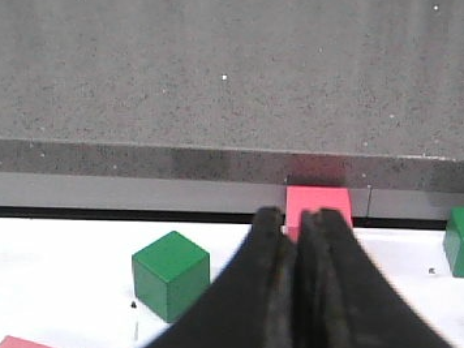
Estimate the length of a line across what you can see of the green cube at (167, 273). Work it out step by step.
Actual span ≈ 6.5 cm
Edges: (142, 300), (195, 245)
Span in the image = √((195 - 142)² + (300 - 245)²) = 76 px
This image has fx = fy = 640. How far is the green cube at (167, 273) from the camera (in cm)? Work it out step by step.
Distance from the camera = focal length · actual span / span in the image = 640 · 6.5 / 76 = 54.7 cm
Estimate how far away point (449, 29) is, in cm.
92.2
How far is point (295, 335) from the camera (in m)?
0.10
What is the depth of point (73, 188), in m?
0.64
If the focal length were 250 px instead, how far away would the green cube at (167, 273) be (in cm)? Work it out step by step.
Distance from the camera = focal length · actual span / span in the image = 250 · 6.5 / 76 = 21.4 cm
